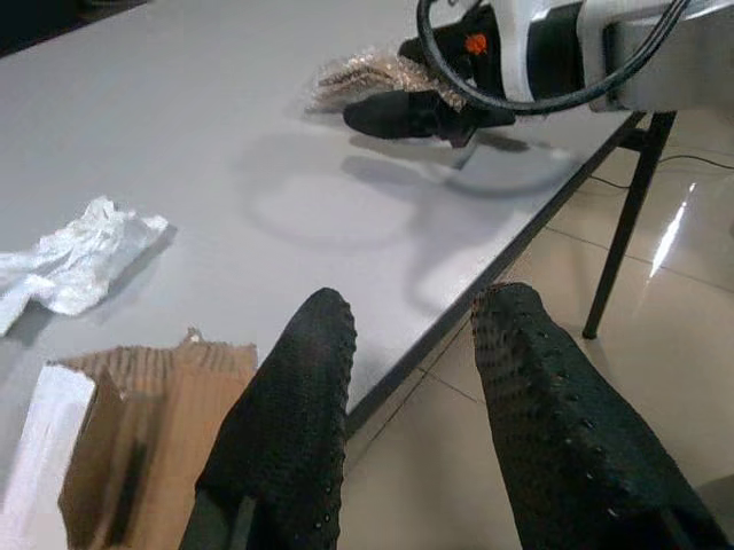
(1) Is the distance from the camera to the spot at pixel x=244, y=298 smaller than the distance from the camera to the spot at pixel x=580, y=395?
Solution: nope
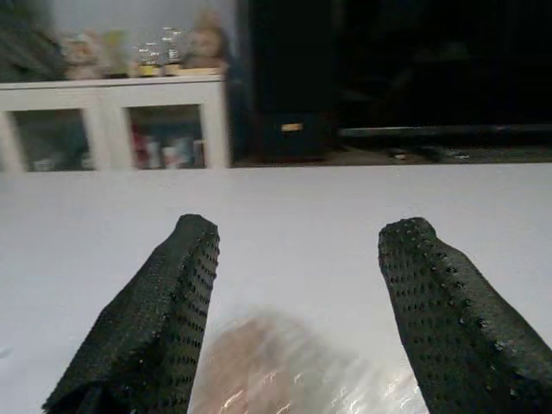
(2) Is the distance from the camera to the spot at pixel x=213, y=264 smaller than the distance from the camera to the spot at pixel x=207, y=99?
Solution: yep
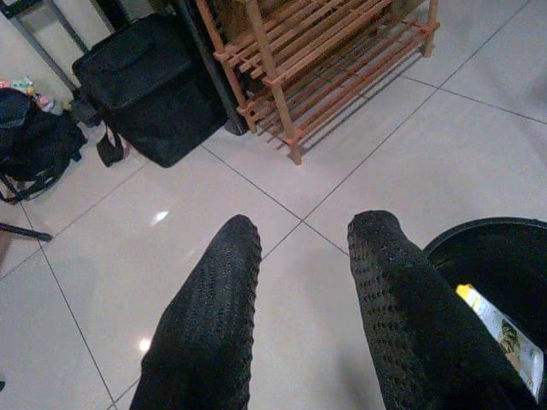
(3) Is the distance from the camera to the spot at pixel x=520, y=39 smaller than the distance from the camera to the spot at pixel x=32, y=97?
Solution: yep
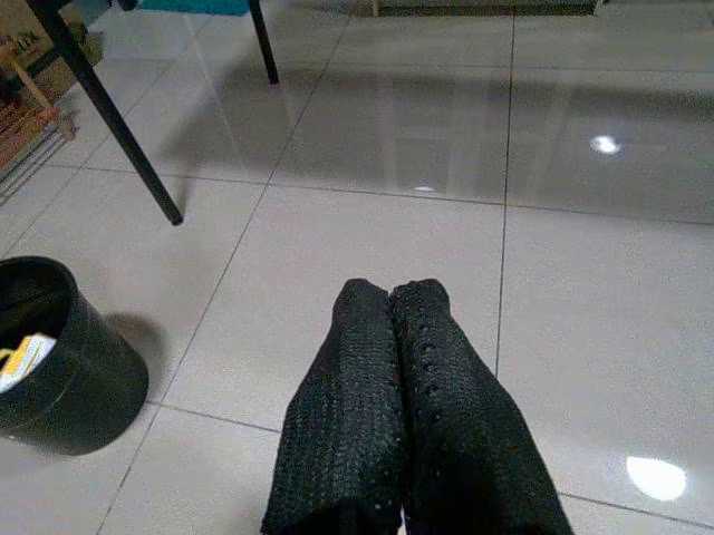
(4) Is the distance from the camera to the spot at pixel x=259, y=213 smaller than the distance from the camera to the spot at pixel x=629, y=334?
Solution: nope
